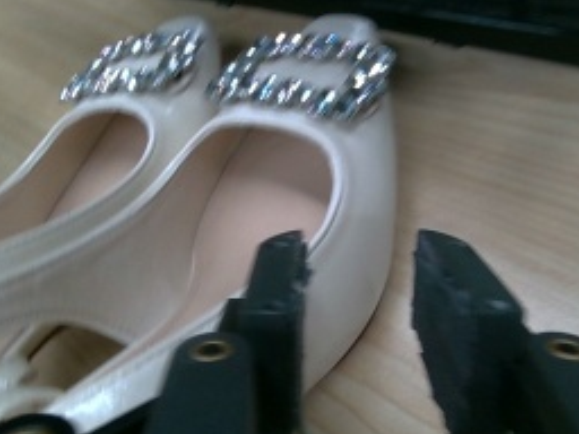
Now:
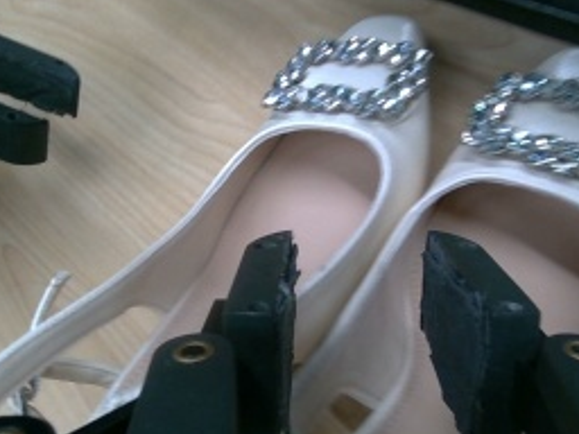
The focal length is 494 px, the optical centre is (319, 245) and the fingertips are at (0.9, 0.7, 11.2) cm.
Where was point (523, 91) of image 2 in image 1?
[267, 49]
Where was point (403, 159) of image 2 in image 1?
[172, 124]
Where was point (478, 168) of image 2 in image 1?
[220, 117]
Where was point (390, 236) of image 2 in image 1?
[150, 184]
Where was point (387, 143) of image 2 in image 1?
[154, 111]
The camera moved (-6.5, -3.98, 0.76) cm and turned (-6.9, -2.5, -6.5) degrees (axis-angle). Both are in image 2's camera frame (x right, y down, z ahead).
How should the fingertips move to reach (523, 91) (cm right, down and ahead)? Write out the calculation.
Match in image 1: (267, 49)
Lens distortion: small
With the camera's turn undone = (267, 49) rotated by (6.9, 2.5, 6.5) degrees = (314, -27)
Shift in x = 314 − 523 = -209 px
Pixels from centre = 314 − 319 = -5 px
Depth = (focal length × move right − pixels from centre × move ahead) / shift = (494 × (-6.5) − (-5) × 0.76) / (-209) = (-3211 − (-3.8)) / (-209) = -3207.2 / (-209) = 15.3 cm
Right of the camera = (x − centre x) × depth / focal length = (523 − 319) × 15.3 / 494 = 6.3 cm
Down from the camera = (y − centre y) × depth / focal length = (91 − 245) × 15.3 / 494 = -4.8 cm
From the fingertips = (right, down, depth) − fingertips = (6.3, -4.8, 15.3) − (0.9, 0.7, 11.2) = (5.4, -5.5, 4.1) cm
Between the fingers? no
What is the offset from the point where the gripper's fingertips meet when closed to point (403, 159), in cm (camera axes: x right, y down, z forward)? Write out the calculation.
Match in image 1: (172, 124)
Lens distortion: small
With the camera's turn undone = (172, 124) rotated by (6.9, 2.5, 6.5) degrees = (208, 45)
Shift in x = 208 − 403 = -195 px
Pixels from centre = 208 − 319 = -111 px
Depth = (focal length × move right − pixels from centre × move ahead) / shift = (494 × (-6.5) − (-111) × 0.76) / (-195) = (-3211 − (-84.36)) / (-195) = -3126.64 / (-195) = 16.0 cm
Right of the camera = (x − centre x) × depth / focal length = (403 − 319) × 16.0 / 494 = 2.7 cm
Down from the camera = (y − centre y) × depth / focal length = (159 − 245) × 16.0 / 494 = -2.8 cm
From the fingertips = (right, down, depth) − fingertips = (2.7, -2.8, 16.0) − (0.9, 0.7, 11.2) = (1.8, -3.5, 4.8) cm
Between the fingers? no
